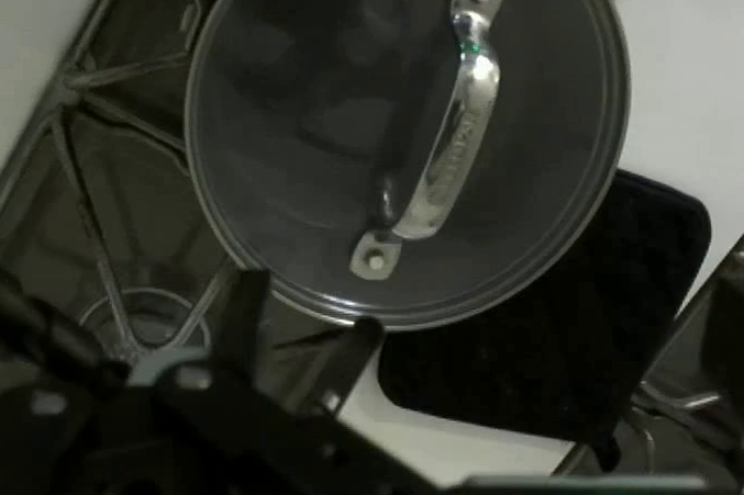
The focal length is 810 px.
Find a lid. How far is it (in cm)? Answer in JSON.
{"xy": [333, 54], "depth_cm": 28.7}
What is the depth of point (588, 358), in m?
0.490
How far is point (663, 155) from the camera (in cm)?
46.4
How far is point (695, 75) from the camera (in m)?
0.448
